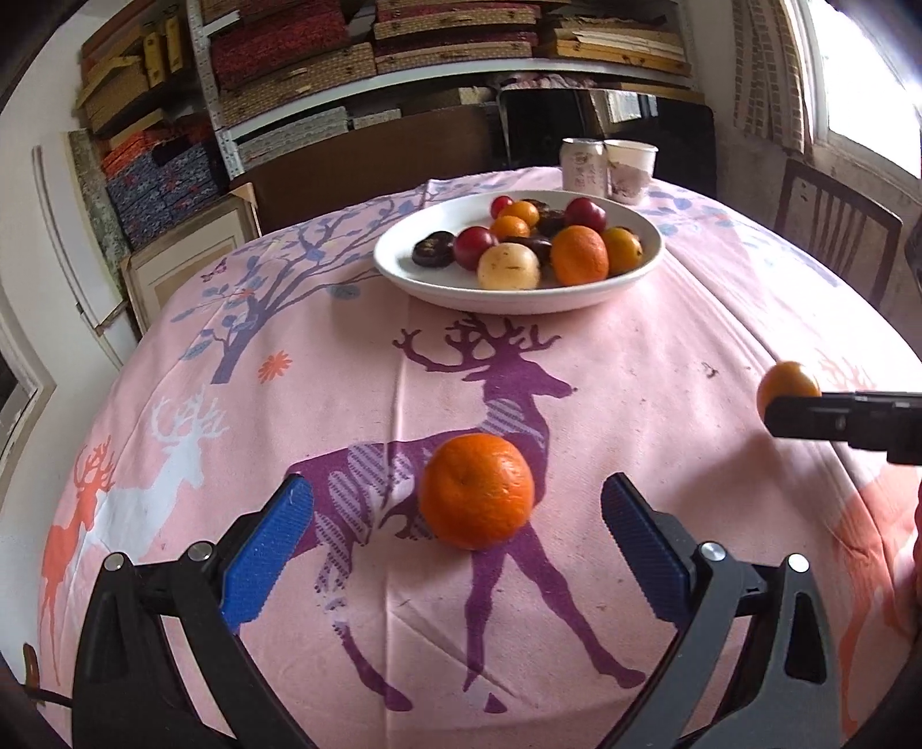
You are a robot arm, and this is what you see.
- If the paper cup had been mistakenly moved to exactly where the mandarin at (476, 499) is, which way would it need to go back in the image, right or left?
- right
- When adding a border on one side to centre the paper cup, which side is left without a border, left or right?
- left
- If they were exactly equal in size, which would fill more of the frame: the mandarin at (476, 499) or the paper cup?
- the mandarin
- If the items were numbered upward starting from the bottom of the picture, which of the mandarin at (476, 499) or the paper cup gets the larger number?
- the paper cup
